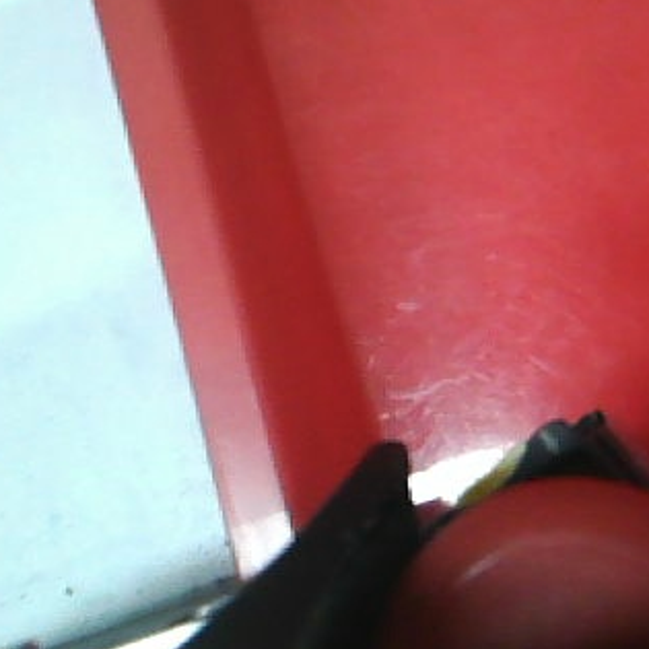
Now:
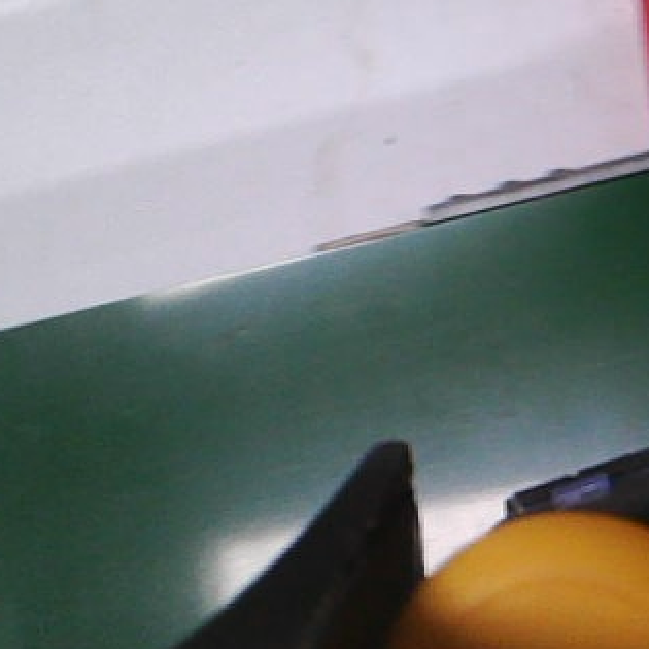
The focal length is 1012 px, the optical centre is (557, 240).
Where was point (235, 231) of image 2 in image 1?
out of view
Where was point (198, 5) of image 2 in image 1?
out of view
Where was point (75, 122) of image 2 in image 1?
out of view
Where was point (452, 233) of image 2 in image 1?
out of view
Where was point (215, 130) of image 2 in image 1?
out of view
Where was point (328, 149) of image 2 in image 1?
out of view
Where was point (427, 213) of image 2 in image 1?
out of view
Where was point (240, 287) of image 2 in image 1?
out of view
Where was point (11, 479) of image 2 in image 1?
out of view
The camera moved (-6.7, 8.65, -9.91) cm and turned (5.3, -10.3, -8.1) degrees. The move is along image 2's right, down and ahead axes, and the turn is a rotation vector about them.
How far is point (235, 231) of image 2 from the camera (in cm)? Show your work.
Same point in image 1: out of view, so can't triangulate
Estimated depth ≈ 35.5 cm
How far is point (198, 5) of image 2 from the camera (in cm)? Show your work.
Same point in image 1: out of view, so can't triangulate
Estimated depth ≈ 38.3 cm
